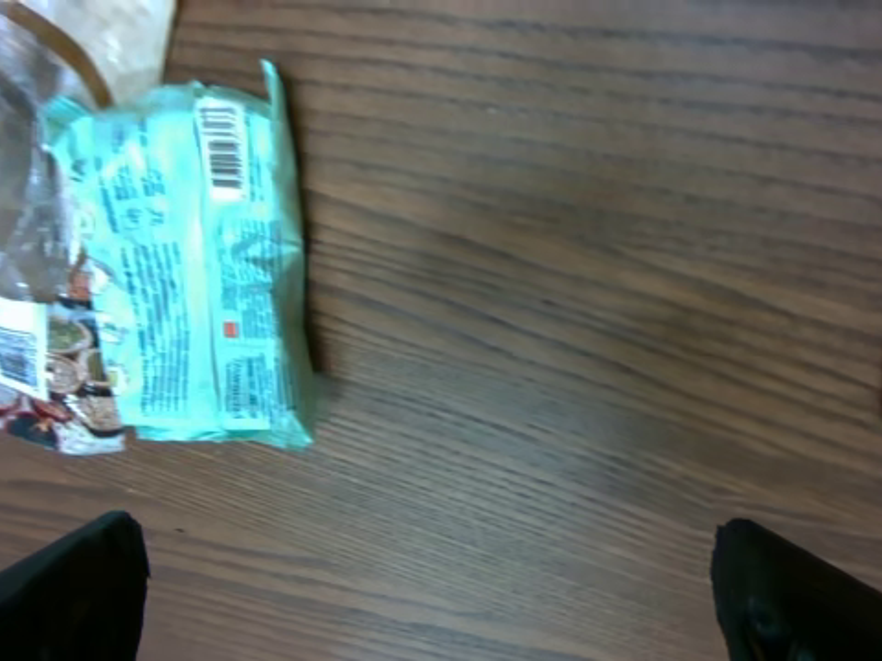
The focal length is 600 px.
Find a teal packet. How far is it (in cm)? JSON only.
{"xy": [177, 166], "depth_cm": 18.1}
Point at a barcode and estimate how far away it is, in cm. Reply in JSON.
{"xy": [13, 342], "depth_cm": 20.5}
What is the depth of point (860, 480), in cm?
19.4
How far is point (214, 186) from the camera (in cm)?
18.5
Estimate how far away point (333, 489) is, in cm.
24.2
